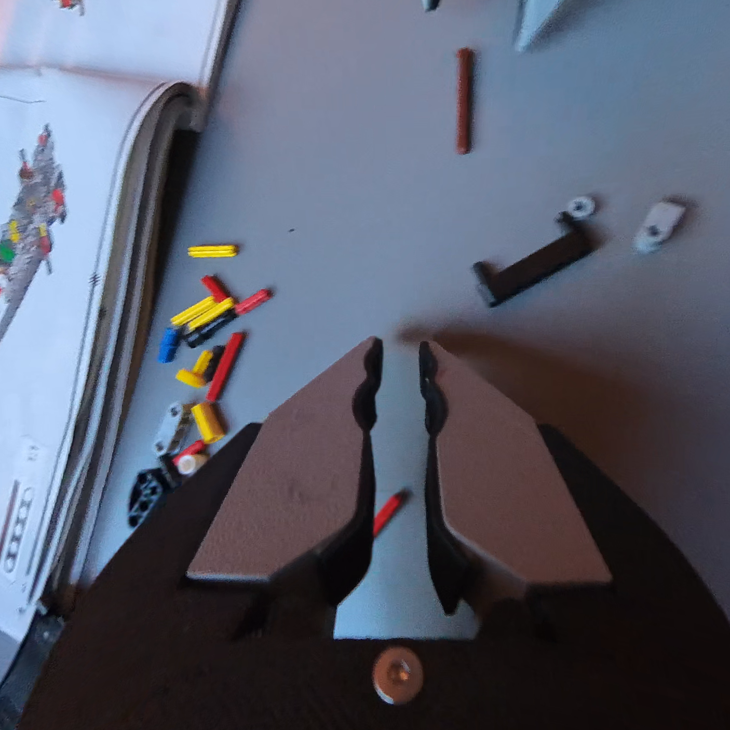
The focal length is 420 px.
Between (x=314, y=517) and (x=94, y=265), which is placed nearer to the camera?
(x=314, y=517)

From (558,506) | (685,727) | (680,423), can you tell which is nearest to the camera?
(685,727)

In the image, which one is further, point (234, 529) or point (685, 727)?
point (234, 529)

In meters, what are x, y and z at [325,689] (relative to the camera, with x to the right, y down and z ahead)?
(-0.004, 0.038, 0.048)

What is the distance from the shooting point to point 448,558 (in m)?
0.069

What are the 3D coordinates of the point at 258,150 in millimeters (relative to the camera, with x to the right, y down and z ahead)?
(-45, -95, 197)

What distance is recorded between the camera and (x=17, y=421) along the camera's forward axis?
212 mm

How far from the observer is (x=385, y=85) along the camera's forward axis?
0.177m

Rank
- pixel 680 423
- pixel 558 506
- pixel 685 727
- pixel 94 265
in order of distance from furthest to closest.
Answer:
pixel 94 265 > pixel 680 423 > pixel 558 506 > pixel 685 727

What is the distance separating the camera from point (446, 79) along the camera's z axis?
16.6 cm

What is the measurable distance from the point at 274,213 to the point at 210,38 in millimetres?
95

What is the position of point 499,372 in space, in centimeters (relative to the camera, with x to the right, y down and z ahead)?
(4.8, 0.3, 14.3)

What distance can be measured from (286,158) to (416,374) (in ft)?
0.371

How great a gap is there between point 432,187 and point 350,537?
13.8 centimetres

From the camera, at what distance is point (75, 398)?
19.4cm

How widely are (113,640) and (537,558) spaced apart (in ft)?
0.203

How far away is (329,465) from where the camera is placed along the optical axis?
84mm

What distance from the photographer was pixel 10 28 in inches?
10.63

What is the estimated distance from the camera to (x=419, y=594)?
14.2 centimetres

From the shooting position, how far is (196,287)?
0.655ft

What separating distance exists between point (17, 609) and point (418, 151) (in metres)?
0.271

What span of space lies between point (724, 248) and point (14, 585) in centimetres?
30.8
